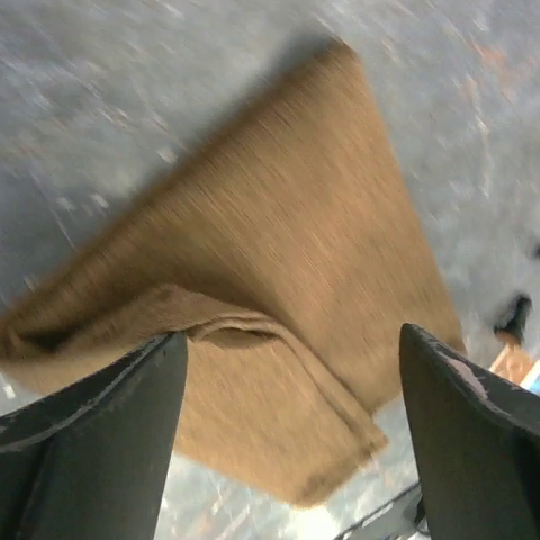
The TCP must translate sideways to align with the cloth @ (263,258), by 0.4 in left.
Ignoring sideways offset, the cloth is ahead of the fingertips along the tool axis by 2.0 in.
